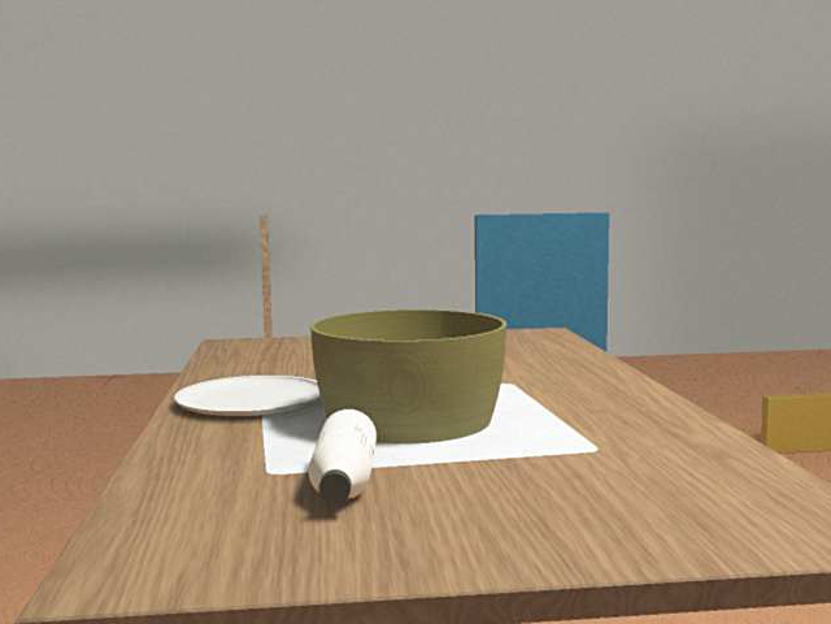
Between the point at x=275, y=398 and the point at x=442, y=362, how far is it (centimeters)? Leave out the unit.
34.6
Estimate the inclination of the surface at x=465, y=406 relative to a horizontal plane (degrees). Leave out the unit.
78
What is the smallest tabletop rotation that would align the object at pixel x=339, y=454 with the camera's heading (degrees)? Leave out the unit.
0
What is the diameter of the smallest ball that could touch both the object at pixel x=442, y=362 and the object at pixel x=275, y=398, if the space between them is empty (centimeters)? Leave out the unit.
3.0
